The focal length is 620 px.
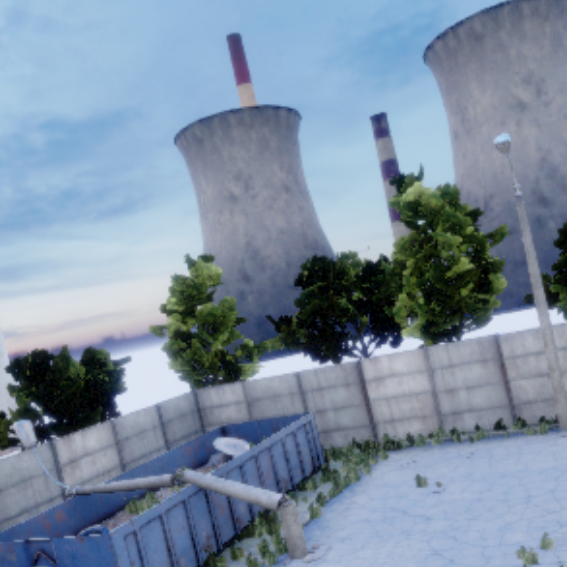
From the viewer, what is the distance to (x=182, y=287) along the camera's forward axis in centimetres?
3138

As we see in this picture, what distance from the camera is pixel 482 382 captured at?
78.1ft

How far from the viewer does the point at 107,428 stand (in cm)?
2408

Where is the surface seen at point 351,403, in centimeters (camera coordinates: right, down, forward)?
(298, 529, 2613)

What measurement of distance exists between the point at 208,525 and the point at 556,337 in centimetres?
1428

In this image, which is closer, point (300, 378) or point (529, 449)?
point (529, 449)

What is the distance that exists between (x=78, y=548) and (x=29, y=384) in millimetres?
15469

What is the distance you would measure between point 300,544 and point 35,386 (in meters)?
15.6

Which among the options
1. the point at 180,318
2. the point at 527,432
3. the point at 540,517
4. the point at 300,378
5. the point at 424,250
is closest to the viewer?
the point at 540,517

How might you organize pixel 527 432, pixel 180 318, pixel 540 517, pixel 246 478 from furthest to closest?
pixel 180 318
pixel 527 432
pixel 246 478
pixel 540 517

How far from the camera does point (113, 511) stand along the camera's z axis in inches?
768

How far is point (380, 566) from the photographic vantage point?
13815mm

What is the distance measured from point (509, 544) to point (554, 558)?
1.26 meters

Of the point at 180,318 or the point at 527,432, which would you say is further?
the point at 180,318

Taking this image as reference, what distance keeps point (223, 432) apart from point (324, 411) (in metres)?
4.45

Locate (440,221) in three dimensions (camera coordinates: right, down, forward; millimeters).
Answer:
(6688, -2460, 26118)

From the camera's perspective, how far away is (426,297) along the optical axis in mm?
24628

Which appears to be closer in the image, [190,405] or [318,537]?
[318,537]

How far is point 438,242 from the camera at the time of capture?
2786cm

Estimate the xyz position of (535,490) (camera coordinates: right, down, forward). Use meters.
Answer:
(6.96, 5.77, 16.23)

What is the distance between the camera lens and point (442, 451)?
22.3 m

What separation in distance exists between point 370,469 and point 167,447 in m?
9.67

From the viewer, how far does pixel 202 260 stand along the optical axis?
1292 inches
